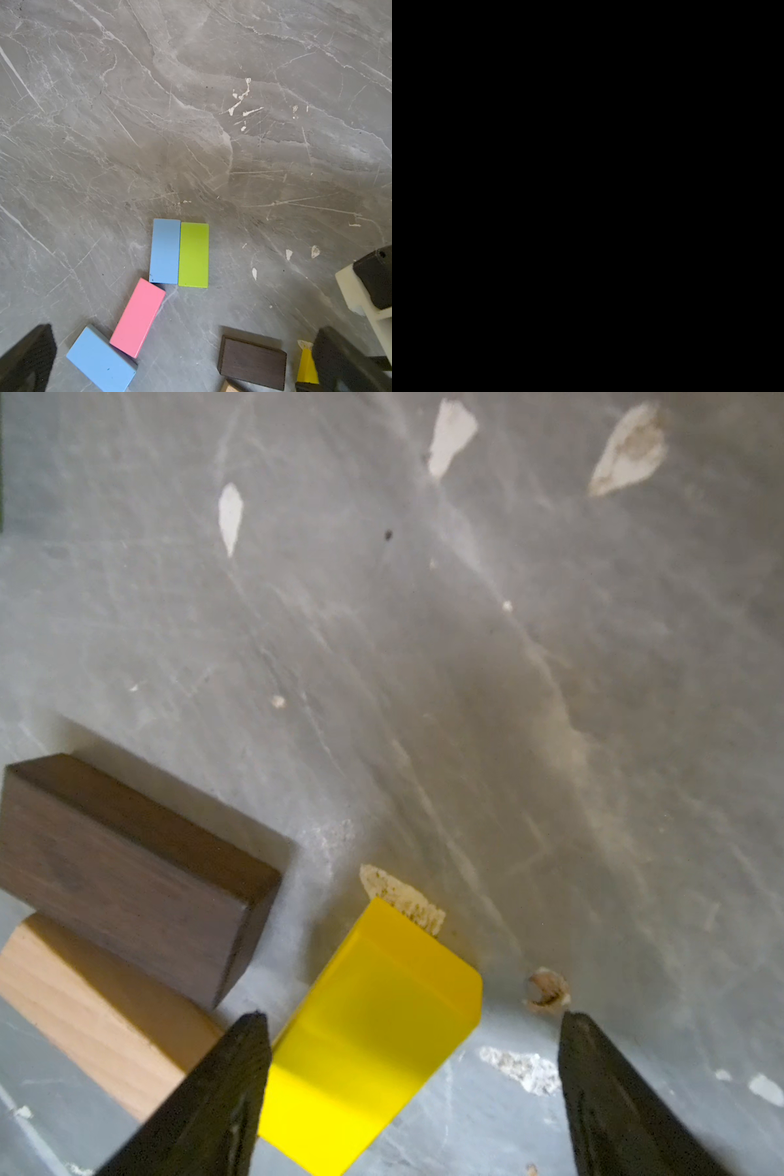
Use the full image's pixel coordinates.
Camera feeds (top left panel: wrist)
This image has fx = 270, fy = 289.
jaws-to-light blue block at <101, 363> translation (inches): left 2.7, down 6.0 and forward 3.4
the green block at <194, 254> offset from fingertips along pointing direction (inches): 6.0
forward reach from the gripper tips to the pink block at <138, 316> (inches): 4.4
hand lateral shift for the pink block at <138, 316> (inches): left 1.5
